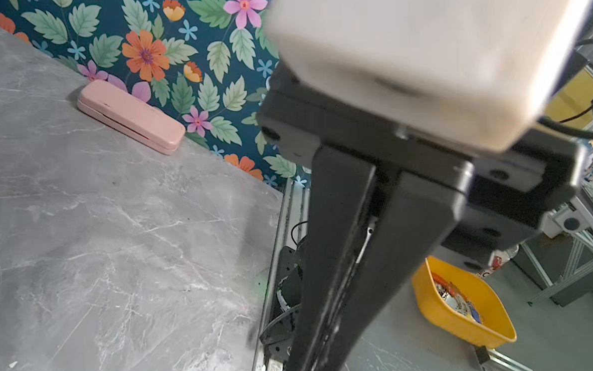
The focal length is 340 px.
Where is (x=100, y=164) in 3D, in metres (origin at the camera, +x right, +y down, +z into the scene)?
(-0.295, -0.028, 0.521)

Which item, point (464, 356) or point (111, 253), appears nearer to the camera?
point (111, 253)

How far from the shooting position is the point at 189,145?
66.9cm

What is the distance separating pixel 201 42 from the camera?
0.660 m

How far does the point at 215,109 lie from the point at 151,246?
13.46 inches

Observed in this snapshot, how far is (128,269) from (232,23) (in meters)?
0.440

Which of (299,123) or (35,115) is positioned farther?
(35,115)

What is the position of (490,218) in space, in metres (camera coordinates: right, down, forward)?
(0.069, 0.011, 0.116)

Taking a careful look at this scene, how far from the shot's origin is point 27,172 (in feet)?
1.472

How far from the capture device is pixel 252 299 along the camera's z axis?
0.498 metres

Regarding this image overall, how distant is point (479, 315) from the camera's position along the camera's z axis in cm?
80.1

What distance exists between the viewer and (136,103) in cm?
61.7

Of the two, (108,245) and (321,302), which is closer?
(321,302)

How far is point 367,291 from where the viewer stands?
0.101m

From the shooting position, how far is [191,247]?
50.3 centimetres

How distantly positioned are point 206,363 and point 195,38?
1.743 feet

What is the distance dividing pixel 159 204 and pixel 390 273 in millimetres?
490
